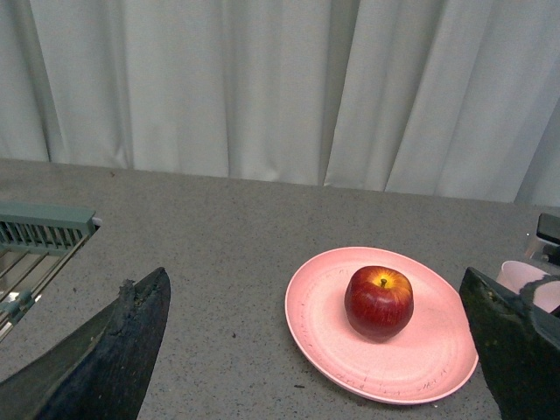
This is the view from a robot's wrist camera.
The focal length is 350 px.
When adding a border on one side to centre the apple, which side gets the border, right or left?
Right.
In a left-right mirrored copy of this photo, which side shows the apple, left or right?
Left.
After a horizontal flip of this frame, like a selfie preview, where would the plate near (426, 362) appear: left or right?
Left.
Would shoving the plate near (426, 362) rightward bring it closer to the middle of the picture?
No.
